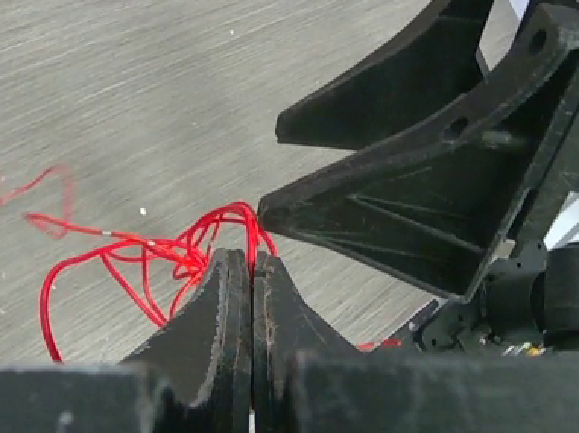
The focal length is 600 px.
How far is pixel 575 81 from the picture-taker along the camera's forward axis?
0.516 feet

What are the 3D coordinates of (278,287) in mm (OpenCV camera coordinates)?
(-2, 14, 115)

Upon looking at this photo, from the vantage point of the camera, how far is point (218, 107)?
470 millimetres

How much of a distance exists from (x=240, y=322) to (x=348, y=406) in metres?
0.07

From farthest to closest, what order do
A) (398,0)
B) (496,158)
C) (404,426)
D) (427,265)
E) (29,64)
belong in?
1. (398,0)
2. (29,64)
3. (427,265)
4. (496,158)
5. (404,426)

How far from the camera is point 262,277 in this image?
12.1 cm

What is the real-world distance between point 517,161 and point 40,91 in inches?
13.13

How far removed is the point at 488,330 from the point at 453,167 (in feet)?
1.33

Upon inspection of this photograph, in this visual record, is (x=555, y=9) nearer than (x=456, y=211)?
Yes

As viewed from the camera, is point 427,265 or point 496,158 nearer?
point 496,158

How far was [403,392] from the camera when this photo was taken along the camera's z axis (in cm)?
3.4

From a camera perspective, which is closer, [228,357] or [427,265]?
[228,357]

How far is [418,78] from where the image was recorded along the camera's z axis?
0.25 meters

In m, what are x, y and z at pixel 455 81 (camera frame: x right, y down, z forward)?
(0.069, -0.057, 0.251)

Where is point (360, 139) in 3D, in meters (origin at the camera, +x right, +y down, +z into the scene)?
(0.032, -0.035, 0.270)

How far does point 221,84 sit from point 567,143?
0.34 m

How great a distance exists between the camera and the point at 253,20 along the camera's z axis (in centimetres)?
50.3

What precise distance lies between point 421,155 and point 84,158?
290 millimetres

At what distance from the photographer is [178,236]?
43.2 cm

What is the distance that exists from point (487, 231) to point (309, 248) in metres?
0.30

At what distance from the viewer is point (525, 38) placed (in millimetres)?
168

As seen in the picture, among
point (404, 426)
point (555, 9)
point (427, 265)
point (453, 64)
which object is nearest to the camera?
point (404, 426)

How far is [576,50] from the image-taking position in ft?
0.51
